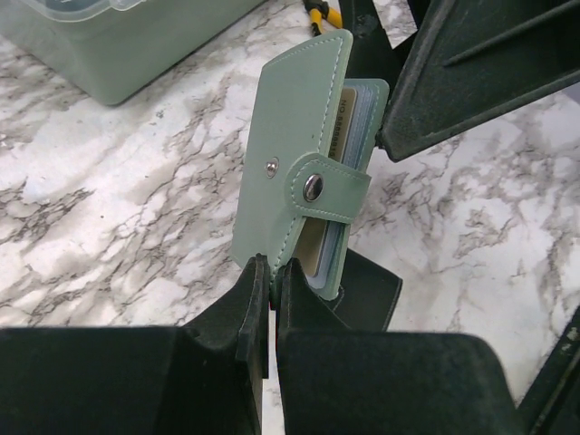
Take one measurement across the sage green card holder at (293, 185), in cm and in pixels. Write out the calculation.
Real span ≈ 8.6 cm
Edge pixels: (286, 263), (335, 31)
Span in pixels = sqrt((335 - 286)^2 + (263 - 31)^2) = 237 px
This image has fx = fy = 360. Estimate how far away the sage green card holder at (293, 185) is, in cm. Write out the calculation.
Distance = focal length * real span / span in pixels = 360 * 8.6 / 237 = 13.1 cm
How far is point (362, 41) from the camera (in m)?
0.207
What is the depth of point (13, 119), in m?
0.332
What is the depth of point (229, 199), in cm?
33.1
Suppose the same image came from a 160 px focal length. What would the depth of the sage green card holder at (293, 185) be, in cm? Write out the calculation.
Distance = focal length * real span / span in pixels = 160 * 8.6 / 237 = 5.8 cm
